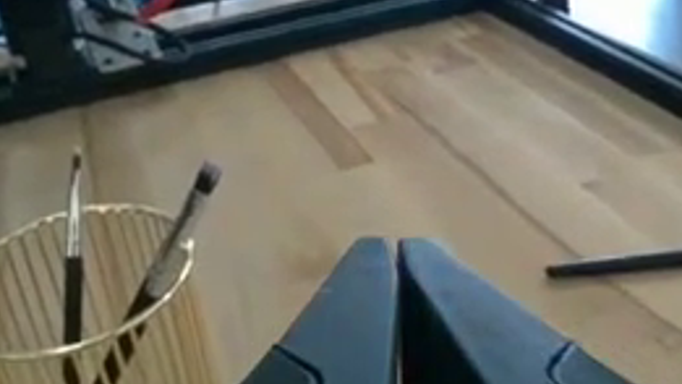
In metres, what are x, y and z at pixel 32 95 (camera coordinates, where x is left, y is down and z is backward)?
(0.233, -0.074, -0.636)

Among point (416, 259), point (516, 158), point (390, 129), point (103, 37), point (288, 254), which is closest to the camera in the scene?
point (416, 259)

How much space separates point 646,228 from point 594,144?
0.090m

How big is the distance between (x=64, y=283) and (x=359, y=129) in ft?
0.942

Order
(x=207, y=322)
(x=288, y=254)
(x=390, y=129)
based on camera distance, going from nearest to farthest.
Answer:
(x=207, y=322) → (x=288, y=254) → (x=390, y=129)

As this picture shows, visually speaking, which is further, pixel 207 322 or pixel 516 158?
pixel 516 158

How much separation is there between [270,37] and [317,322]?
2.024 feet

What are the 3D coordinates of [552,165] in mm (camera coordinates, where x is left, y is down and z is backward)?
(-121, -16, -490)

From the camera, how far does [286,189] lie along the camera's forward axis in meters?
0.504

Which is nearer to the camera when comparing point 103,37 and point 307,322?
point 307,322

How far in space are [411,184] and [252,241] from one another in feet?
0.325

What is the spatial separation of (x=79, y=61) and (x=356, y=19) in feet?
0.738

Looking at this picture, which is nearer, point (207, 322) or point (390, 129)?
point (207, 322)

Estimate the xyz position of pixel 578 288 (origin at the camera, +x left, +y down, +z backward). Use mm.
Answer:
(-109, 44, -396)

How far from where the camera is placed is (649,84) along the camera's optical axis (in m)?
0.548

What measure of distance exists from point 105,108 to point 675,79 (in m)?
0.402

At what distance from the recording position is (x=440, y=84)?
0.605 m

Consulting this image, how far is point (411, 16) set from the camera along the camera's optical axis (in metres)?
0.712

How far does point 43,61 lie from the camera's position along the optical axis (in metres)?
0.631

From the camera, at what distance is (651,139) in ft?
1.654

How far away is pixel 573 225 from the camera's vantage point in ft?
1.434

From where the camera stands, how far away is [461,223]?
450mm

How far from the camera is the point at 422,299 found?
0.089 metres
